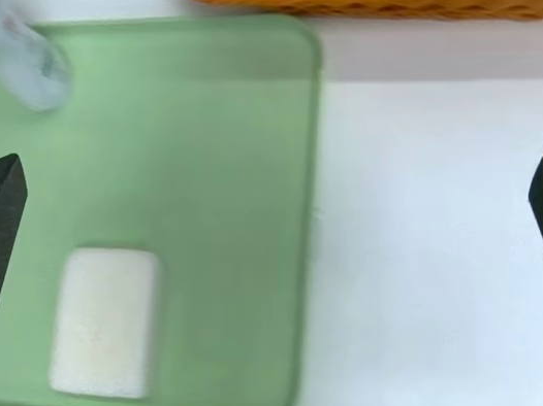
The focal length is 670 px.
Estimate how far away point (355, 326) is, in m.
0.383
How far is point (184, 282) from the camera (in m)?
0.414
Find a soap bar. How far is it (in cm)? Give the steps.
Position in the image: (108, 285)
Opposite edges: (97, 395), (111, 248)
Size in the image = √((111 - 97)² + (395 - 248)²) = 148 px
Real size ≈ 8.5 cm
Distance = focal length × real size / size in the image = 670 × 8.5 / 148 = 38.5 cm
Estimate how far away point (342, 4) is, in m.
0.420
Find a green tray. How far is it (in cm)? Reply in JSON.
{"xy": [167, 160], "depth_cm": 43.9}
